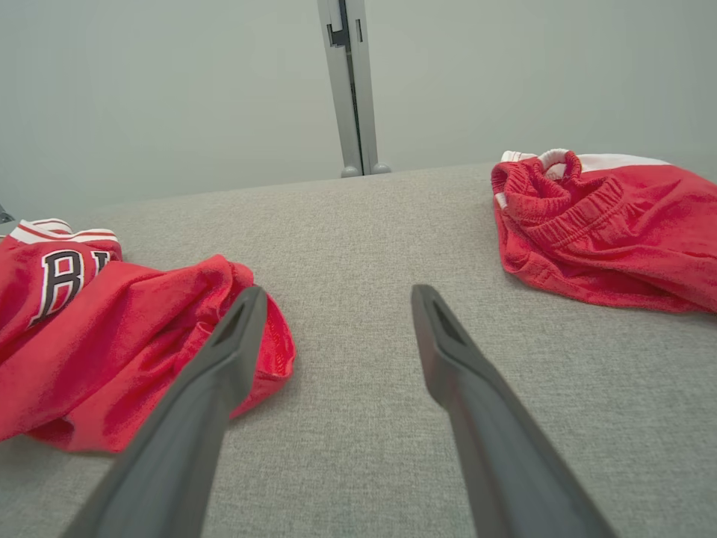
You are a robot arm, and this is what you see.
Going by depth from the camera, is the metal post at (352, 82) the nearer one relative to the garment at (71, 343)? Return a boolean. false
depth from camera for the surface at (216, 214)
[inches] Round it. 16 in
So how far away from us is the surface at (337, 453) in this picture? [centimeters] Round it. 18 cm
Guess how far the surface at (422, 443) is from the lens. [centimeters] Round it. 18 cm
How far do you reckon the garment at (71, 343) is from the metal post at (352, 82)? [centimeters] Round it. 67 cm
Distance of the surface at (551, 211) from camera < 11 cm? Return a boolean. false
